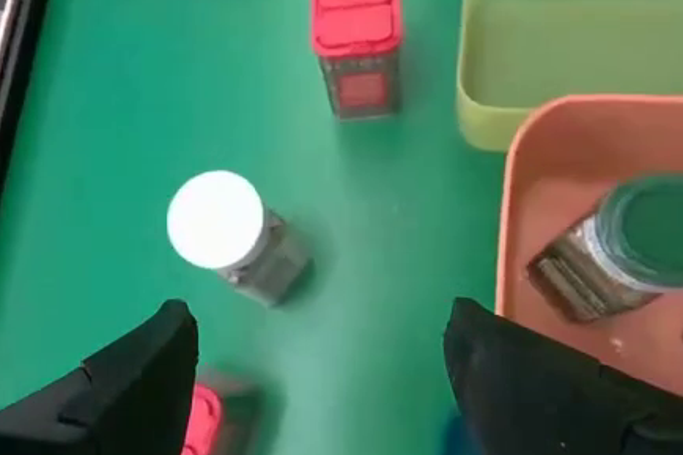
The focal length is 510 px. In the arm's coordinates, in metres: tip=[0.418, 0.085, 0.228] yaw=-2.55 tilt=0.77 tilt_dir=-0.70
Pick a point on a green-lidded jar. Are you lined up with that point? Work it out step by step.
Green-lidded jar: pixel (650, 246)
Spot straight below the gripper: (385, 399)
Error right in the image ≈ 0.107 m
Error up in the image ≈ 0.043 m
Image right, in the arm's axes = (cos(yaw), sin(yaw)) = (cos(-2.55), sin(-2.55)) = (-0.830, -0.558)
Image up, in the arm's axes = (-sin(yaw), cos(yaw)) = (0.558, -0.830)
Move = error right · image right + error up · image up = 0.107 · (-0.830, -0.558) + 0.043 · (0.558, -0.830) = (-0.065, -0.095) m
Goal = tip + move = (0.418, 0.085) + (-0.065, -0.095) = (0.353, -0.010) m
Distance to move = √((-0.065)² + (-0.095)²) = 0.115 m
Lined up (within 0.02 m)? 0.115 ≥ 0.02, so no
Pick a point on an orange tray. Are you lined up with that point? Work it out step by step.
Orange tray: pixel (594, 140)
Spot straight below the gripper: (385, 399)
Error right in the image ≈ 0.121 m
Error up in the image ≈ 0.120 m
Image right, in the arm's axes = (cos(yaw), sin(yaw)) = (cos(-2.55), sin(-2.55)) = (-0.830, -0.558)
Image up, in the arm's axes = (-sin(yaw), cos(yaw)) = (0.558, -0.830)
Move = error right · image right + error up · image up = 0.121 · (-0.830, -0.558) + 0.120 · (0.558, -0.830) = (-0.033, -0.167) m
Goal = tip + move = (0.418, 0.085) + (-0.033, -0.167) = (0.385, -0.082) m
Distance to move = √((-0.033)² + (-0.167)²) = 0.170 m
Lined up (within 0.02 m)? 0.170 ≥ 0.02, so no
